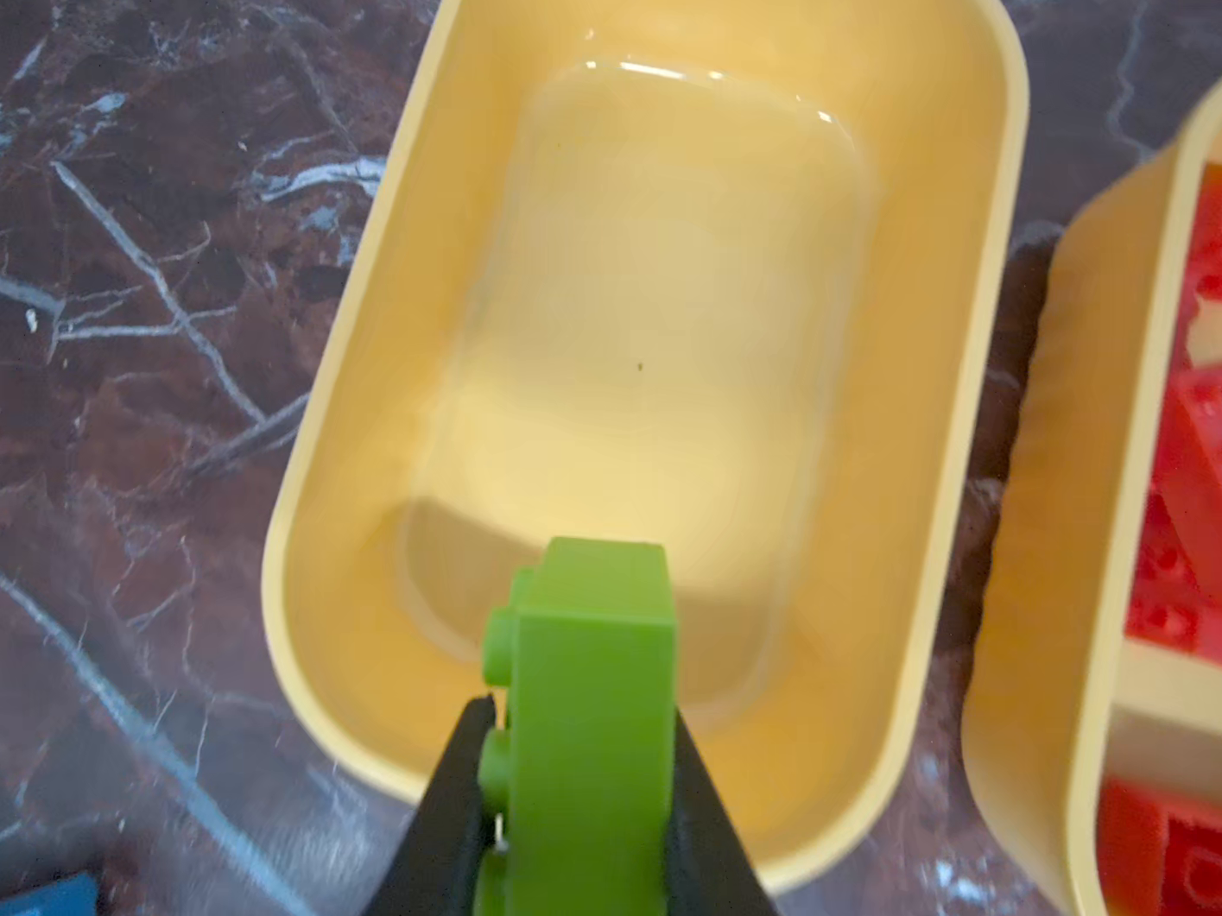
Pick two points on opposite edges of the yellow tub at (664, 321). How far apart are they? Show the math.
True span ≈ 16.3 cm
Edges: (347, 288), (968, 434)
Span in pixels = √((968 − 347)² + (434 − 288)²) = 638 px
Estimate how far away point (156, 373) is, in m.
0.228
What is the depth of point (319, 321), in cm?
22.8
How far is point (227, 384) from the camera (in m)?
0.226
